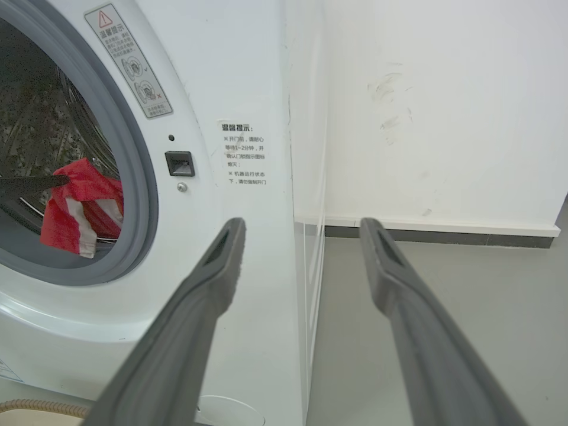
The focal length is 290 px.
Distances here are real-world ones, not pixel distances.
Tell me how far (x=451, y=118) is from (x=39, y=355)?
970mm

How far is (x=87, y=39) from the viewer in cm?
21.6

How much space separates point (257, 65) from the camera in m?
0.184

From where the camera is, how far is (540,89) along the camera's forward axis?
0.640 meters

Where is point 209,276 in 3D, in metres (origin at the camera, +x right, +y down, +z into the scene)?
(-0.021, 0.018, 0.084)

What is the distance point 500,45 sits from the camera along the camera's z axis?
61.6 centimetres

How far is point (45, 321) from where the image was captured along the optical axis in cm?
41.7

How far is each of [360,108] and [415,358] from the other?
77.1 cm

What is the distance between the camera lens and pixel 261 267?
27.2cm

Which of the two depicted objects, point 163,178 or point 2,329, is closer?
point 163,178

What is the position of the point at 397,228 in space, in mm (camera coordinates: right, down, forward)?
(349, 48, 885)

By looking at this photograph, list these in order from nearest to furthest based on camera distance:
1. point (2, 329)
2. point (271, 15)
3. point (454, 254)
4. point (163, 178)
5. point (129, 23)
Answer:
1. point (271, 15)
2. point (129, 23)
3. point (163, 178)
4. point (2, 329)
5. point (454, 254)

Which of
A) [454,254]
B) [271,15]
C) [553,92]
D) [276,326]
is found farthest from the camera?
[454,254]

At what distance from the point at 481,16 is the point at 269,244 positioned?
725 millimetres

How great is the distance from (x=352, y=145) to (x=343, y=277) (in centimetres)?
36.8

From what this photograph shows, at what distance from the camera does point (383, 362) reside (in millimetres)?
581

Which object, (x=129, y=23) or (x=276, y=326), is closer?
(x=129, y=23)

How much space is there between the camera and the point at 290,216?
0.239m

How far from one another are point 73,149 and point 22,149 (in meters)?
0.092

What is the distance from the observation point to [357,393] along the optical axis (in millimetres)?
535

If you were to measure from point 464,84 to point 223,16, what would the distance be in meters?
0.711

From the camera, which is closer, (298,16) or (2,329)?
(298,16)

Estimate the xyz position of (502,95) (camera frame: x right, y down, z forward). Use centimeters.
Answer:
(52.7, -28.4, 66.4)
